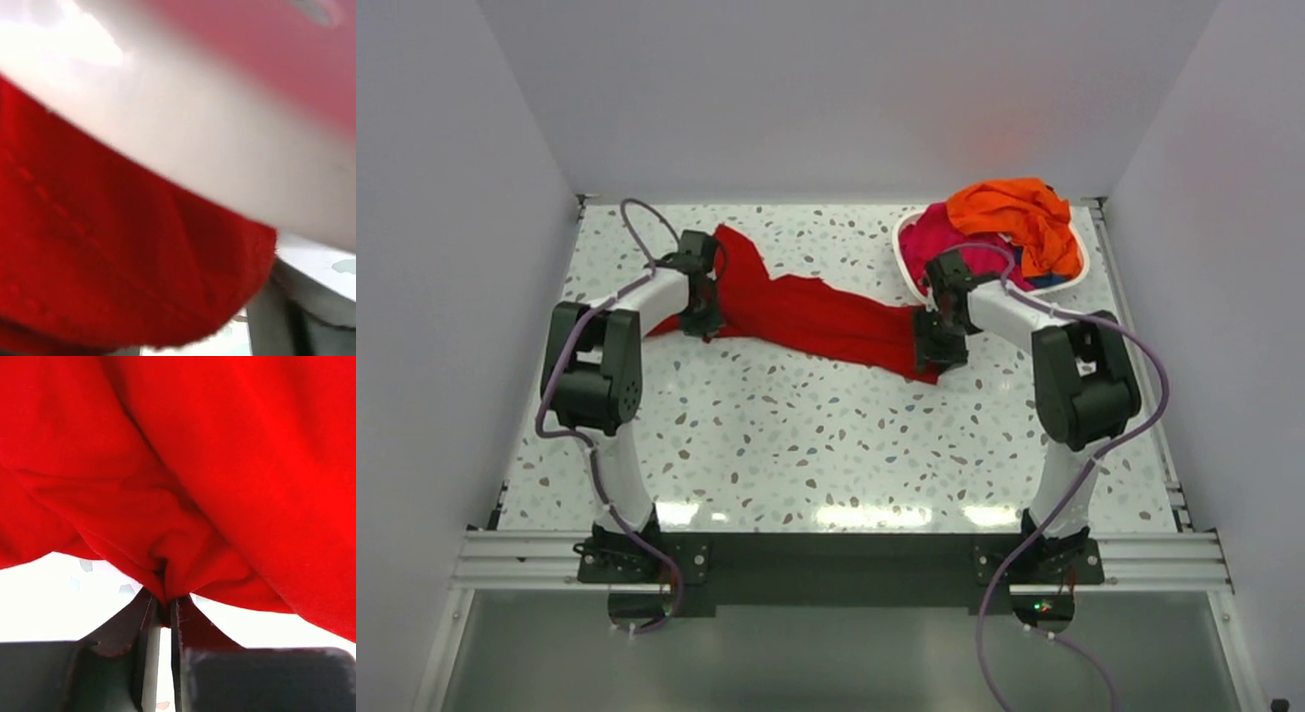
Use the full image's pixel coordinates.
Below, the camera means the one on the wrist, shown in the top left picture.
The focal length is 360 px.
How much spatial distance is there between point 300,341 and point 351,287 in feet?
0.359

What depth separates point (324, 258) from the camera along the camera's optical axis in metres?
0.148

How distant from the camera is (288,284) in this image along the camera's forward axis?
0.287ft

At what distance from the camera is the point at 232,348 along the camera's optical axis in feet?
0.661

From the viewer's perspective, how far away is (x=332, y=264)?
149 mm

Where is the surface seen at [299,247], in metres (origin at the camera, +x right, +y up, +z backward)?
(0.051, -0.029, -0.147)

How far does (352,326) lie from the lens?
0.137 feet

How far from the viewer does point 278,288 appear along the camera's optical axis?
0.282 ft

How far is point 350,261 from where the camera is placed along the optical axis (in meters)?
0.146

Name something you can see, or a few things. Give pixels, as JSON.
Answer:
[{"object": "white slatted plastic basket", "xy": [200, 147]}]

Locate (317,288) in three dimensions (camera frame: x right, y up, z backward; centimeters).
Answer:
(3.4, -2.7, -8.4)

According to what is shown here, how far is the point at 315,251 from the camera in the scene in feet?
0.482
